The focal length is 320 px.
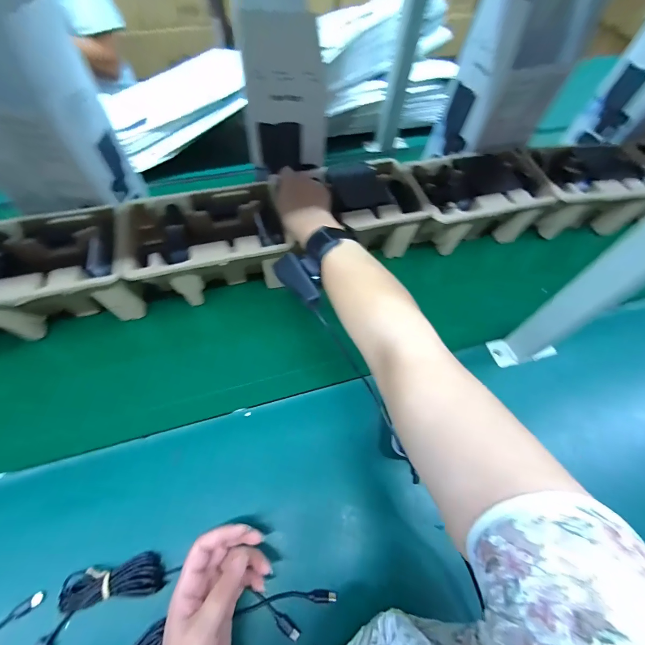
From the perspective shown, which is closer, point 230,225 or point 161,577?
point 161,577

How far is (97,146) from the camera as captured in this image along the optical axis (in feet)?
1.47

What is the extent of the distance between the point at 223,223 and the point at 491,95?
1.541ft

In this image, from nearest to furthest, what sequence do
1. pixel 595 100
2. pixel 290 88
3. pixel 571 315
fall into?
pixel 571 315 → pixel 290 88 → pixel 595 100

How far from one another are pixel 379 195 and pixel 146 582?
56.4 centimetres

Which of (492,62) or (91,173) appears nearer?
(91,173)

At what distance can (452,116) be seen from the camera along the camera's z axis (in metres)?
0.59

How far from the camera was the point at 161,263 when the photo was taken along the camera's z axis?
41.0 centimetres

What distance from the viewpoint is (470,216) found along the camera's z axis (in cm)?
49.3

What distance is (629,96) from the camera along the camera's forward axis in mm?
638

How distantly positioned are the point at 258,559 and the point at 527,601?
0.25 metres

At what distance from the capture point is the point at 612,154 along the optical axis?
1.843 feet

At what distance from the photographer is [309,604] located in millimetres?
319

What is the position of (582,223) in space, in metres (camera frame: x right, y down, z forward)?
(0.514, -0.196, 0.624)

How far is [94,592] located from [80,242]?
42.1 centimetres

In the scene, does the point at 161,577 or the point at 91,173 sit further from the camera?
the point at 91,173

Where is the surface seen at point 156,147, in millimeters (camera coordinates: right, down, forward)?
(-320, -338, 609)

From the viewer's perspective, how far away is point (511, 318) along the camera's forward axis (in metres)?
0.49

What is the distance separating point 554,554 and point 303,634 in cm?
28.5

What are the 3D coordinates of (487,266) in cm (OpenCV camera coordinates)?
(31.2, -10.6, 59.5)

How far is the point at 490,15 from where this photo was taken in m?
0.47

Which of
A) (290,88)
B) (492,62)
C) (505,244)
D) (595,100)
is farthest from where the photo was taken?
(595,100)

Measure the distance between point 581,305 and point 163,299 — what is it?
58.8 cm
